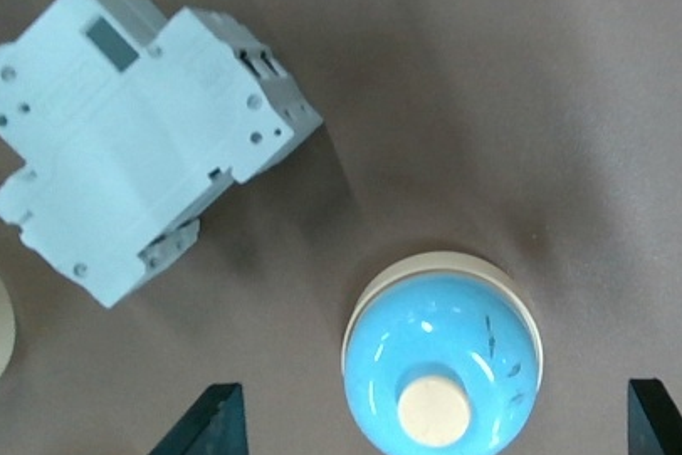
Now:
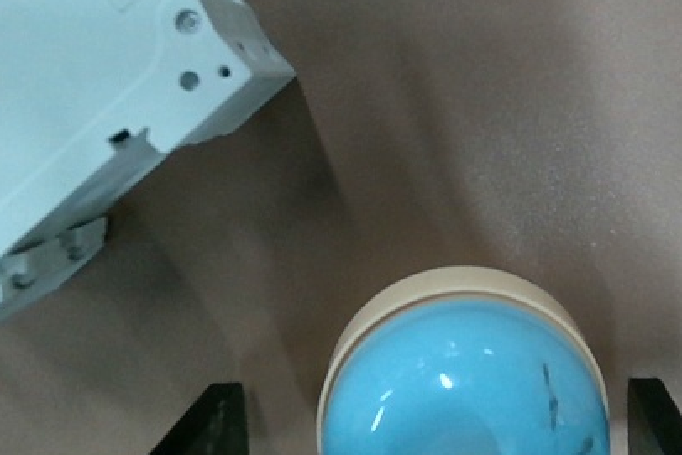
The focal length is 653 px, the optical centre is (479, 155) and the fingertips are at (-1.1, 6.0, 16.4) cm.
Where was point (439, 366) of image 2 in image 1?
[419, 318]
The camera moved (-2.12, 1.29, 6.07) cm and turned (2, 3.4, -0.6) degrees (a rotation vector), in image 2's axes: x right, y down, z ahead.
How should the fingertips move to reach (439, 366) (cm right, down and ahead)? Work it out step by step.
Match in image 1: (419, 318)
Lens distortion: small
Without the rotation = (419, 318) rotated by (-2, -3.4, 0.6) degrees = (377, 343)
Parallax in x = 377 − 439 = -62 px
Pixels from centre = 377 − 479 = -102 px
Depth = (focal length × move right − pixels from centre × move ahead) / parallax = (653 × (-2.12) − (-102) × 6.07) / (-62) = (-1384.36 − (-619.14)) / (-62) = -765.22 / (-62) = 12.3 cm
Right of the camera = (x − centre x) × depth / focal length = (439 − 479) × 12.3 / 653 = -0.8 cm
Down from the camera = (y − centre y) × depth / focal length = (366 − 155) × 12.3 / 653 = 4.0 cm
Offset = (right, down, depth) − fingertips = (-0.8, 4.0, 12.3) − (-1.1, 6.0, 16.4) = (0.3, -2.0, -4.1) cm
Between the fingers? no
